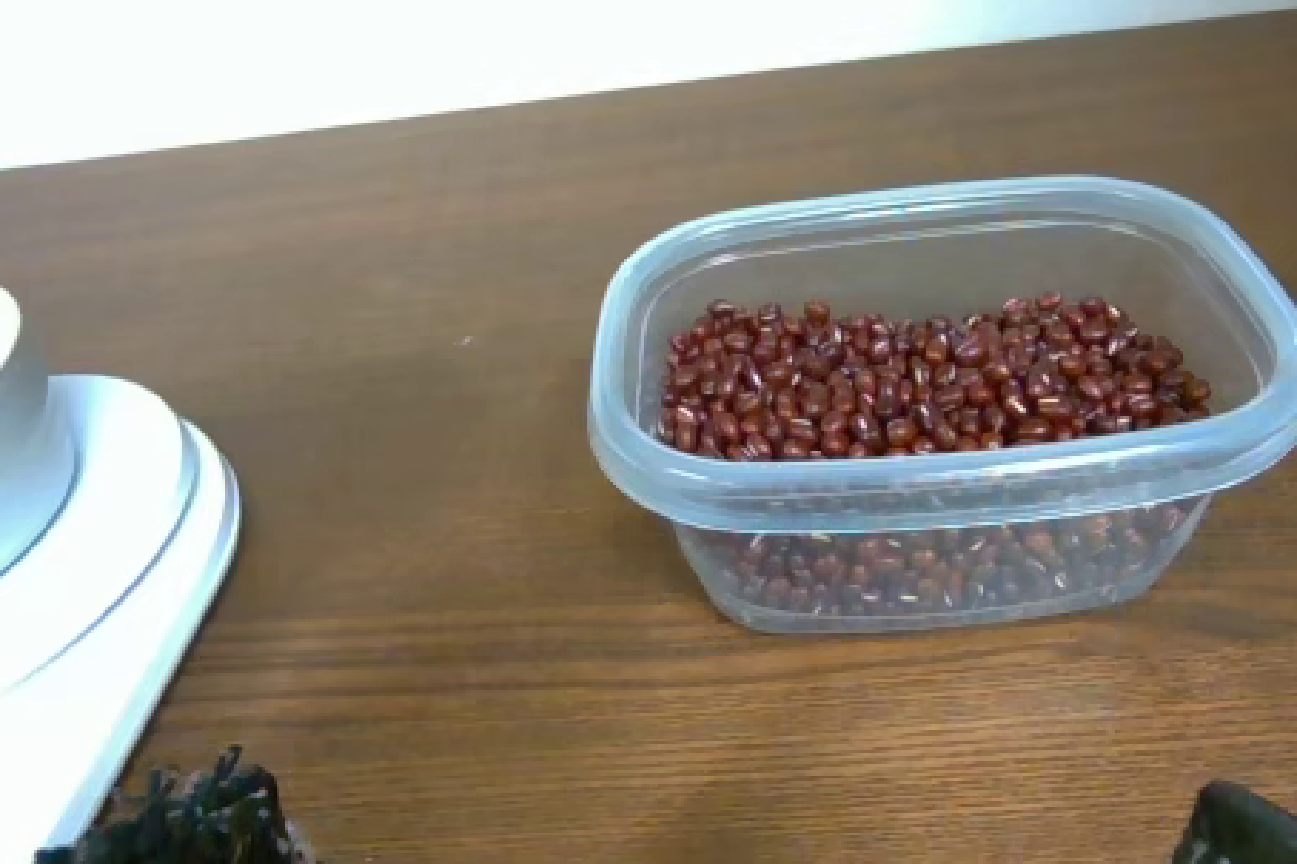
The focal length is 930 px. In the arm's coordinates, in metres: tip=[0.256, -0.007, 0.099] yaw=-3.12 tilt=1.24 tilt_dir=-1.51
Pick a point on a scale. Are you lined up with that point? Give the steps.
Scale: pixel (38, 503)
Going straight down, the gripper lands: below the picture
Gap right in the picture ≈ -0.197 m
Gap up in the picture ≈ 0.129 m
Picture right, in the arm's axes = (cos(yaw), sin(yaw)) = (cos(-3.12), sin(-3.12)) = (-1.000, -0.022)
Picture up, in the arm's axes = (-sin(yaw), cos(yaw)) = (0.022, -1.000)
Move = gap right × picture right + gap up × picture up = -0.197 × (-1.000, -0.022) + 0.129 × (0.022, -1.000) = (0.200, -0.125) m
Target = tip + move = (0.256, -0.007) + (0.200, -0.125) = (0.456, -0.132) m
Length of the move = √(0.200² + (-0.125)²) = 0.236 m
Lined up (within 0.02 m)? 0.236 ≥ 0.02, so no
